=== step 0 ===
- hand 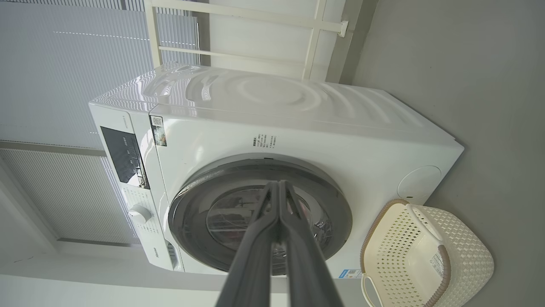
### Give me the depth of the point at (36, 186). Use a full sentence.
From where the picture was taken, the point at (36, 186) is about 143.5 cm away.

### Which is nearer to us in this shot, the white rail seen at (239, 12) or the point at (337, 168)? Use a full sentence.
The white rail seen at (239, 12) and the point at (337, 168) differ in depth, and the closer of them is the point at (337, 168).

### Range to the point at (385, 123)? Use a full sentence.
The scene depth at the point at (385, 123) is 44.5 cm.

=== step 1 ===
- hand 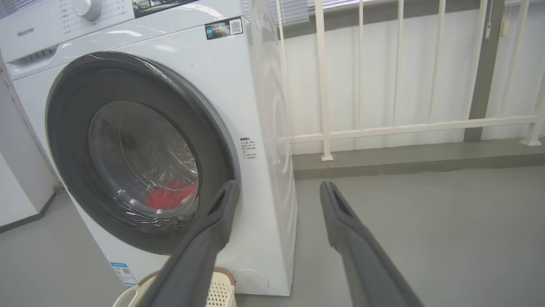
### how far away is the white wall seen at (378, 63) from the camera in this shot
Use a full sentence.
In camera coordinates, the white wall seen at (378, 63) has a depth of 97.0 cm.

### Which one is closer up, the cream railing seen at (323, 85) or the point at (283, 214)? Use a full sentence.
The nearer to the camera, of the cream railing seen at (323, 85) and the point at (283, 214), is the point at (283, 214).

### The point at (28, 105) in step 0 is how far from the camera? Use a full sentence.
Seen from the camera, the point at (28, 105) in step 0 lies at a depth of 112.2 cm.

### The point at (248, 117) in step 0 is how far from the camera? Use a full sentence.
The camera's distance to the point at (248, 117) in step 0 comes out to 41.5 cm.

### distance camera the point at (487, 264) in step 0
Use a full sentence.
The camera is separated from the point at (487, 264) in step 0 by 33.0 cm.

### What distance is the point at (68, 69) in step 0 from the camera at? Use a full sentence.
The camera is separated from the point at (68, 69) in step 0 by 102.5 cm.

